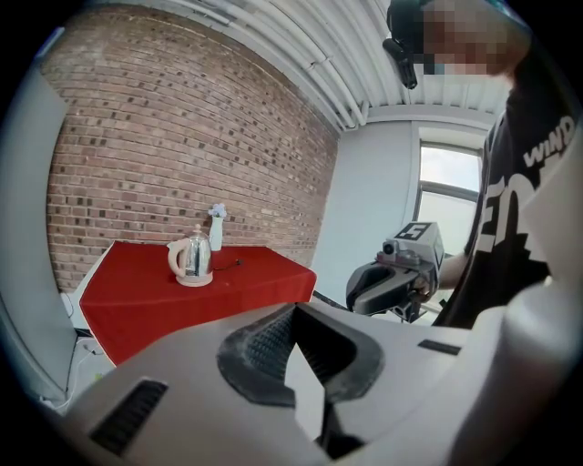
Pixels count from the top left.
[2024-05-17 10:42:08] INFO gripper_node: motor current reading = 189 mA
(1) What's the z-distance of the spot at pixel (370,173) from the camera? Give it in metres.
Solution: 1.58 m
(2) From the camera's point of view, is the spot at pixel (257,298) or the spot at pixel (399,140) farther away?
Solution: the spot at pixel (399,140)
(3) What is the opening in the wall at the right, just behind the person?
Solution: A window
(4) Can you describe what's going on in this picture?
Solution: A wide-angle view past a gripper's black jaws shows a room where a person holds a gripper device near a red-covered table with household items on it, in front of a brick wall.
(5) Tell me how far into the scene the silver kettle @ (193,257) sits, measured from the camera. Give it in metres.
Solution: 0.46 m
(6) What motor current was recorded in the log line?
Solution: The log line recorded a motor current of 189 mA.
(7) The spot at pixel (339,175) further away than the spot at pixel (363,185)? Reply YES or NO.
Solution: YES
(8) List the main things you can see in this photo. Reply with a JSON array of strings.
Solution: ["brick wall", "table with cloth", "kettle", "spray bottle", "window", "person in a black shirt", "hand-held gripper device", "gripper jaws", "ceiling pipes"]
